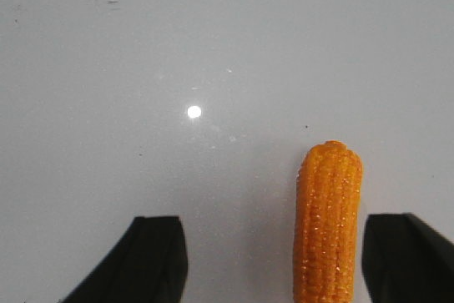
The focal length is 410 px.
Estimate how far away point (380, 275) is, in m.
0.100
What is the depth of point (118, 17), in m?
0.410
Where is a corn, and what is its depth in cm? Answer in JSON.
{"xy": [329, 180], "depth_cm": 28.8}
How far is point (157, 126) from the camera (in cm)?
35.4
